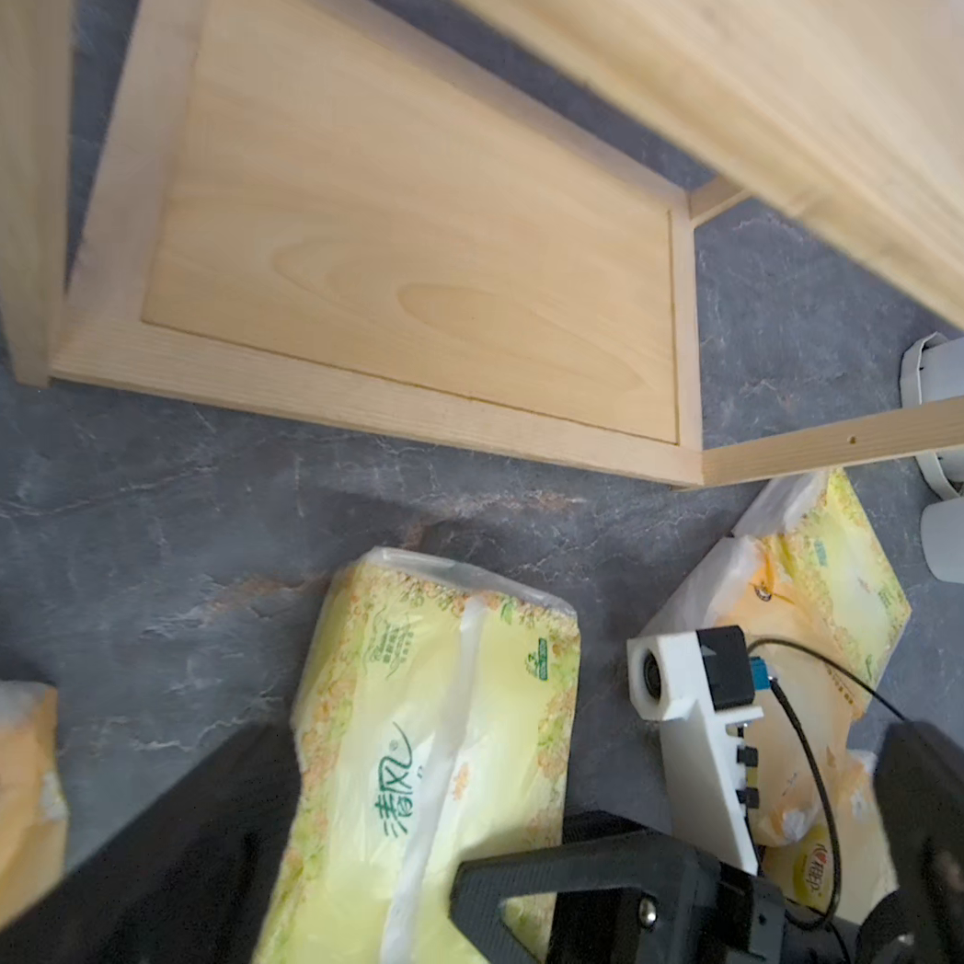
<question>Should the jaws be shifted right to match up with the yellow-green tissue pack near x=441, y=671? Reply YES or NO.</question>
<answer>NO</answer>
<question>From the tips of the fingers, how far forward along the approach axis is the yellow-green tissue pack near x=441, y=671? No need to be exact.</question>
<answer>4 inches</answer>
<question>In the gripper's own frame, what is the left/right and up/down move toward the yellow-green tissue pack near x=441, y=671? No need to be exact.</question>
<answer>2 inches to the left; 3 inches down</answer>
